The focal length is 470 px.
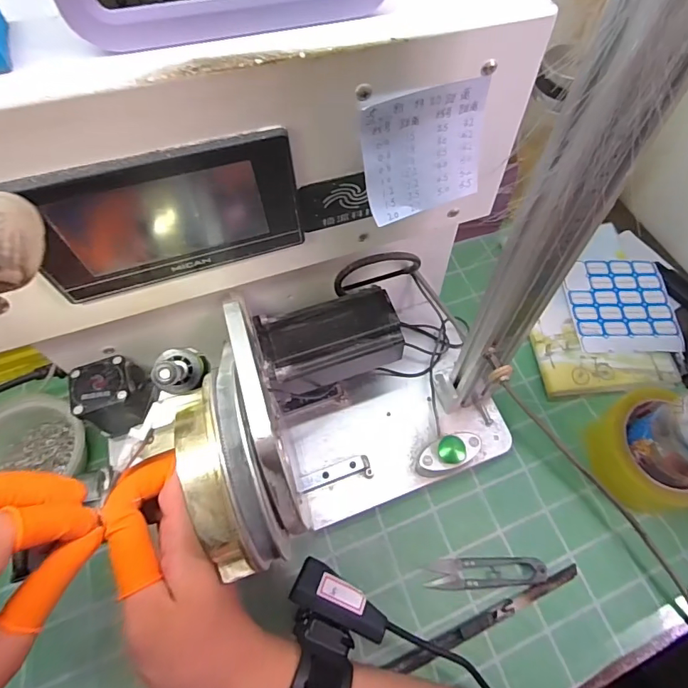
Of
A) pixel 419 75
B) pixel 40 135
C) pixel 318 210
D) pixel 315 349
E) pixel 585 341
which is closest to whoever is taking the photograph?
pixel 40 135

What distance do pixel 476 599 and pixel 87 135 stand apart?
420 mm

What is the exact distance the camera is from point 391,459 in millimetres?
436

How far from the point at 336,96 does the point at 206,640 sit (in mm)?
297

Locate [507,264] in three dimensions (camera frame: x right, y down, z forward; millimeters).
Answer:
(95, -47, 259)

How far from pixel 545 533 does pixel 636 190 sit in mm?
423

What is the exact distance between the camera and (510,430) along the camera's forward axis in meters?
0.454

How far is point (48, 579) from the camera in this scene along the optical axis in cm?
27.9

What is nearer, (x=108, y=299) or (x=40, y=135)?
(x=40, y=135)

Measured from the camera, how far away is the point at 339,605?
13.64 inches

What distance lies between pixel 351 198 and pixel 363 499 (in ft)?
0.871

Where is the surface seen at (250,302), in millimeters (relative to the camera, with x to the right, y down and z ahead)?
(-77, -37, 399)

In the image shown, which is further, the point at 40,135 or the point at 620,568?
the point at 620,568

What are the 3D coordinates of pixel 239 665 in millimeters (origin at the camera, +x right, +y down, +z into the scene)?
(-56, 178, 292)

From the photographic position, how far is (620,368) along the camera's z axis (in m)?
0.469

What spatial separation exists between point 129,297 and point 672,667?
2.645 ft

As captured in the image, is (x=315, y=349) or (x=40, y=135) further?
(x=315, y=349)

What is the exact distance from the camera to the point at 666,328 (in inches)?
19.13

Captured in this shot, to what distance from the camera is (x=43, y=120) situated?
0.185m

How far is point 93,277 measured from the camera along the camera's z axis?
0.863 feet

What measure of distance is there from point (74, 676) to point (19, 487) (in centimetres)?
21.5

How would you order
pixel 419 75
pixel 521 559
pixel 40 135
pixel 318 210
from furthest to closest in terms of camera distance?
pixel 521 559 → pixel 318 210 → pixel 419 75 → pixel 40 135

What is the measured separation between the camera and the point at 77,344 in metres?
0.385
